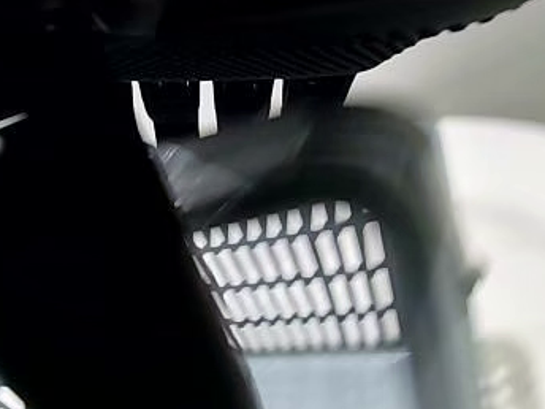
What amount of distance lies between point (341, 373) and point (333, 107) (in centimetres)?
32.8

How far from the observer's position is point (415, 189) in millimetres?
119

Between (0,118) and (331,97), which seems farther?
(331,97)

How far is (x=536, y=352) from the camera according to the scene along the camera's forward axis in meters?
0.367

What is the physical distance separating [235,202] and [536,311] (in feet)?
1.184

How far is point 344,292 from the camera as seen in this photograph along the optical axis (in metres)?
0.342

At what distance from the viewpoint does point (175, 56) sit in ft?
0.217

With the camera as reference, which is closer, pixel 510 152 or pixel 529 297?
pixel 529 297

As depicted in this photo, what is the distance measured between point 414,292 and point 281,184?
0.108 m

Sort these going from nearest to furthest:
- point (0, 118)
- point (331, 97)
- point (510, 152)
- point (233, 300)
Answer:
point (0, 118) < point (331, 97) < point (233, 300) < point (510, 152)

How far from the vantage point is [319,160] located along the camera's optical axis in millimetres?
109

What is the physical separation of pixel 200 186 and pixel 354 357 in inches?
12.73

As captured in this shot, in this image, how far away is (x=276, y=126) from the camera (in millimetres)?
103

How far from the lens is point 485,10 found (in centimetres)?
7.0

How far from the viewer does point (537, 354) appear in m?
0.366

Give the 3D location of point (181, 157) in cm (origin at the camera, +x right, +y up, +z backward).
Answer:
(-1.9, 1.0, -10.0)

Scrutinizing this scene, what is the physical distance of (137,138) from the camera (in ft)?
0.194

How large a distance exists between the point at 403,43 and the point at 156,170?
4.2 centimetres

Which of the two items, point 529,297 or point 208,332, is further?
point 529,297

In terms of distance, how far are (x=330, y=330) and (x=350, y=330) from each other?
1.5 centimetres

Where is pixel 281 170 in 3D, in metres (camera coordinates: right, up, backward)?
(0.002, 0.007, -0.106)

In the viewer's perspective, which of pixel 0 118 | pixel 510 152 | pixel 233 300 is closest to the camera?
pixel 0 118

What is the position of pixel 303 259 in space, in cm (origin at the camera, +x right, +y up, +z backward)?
(2.0, -3.7, -32.5)
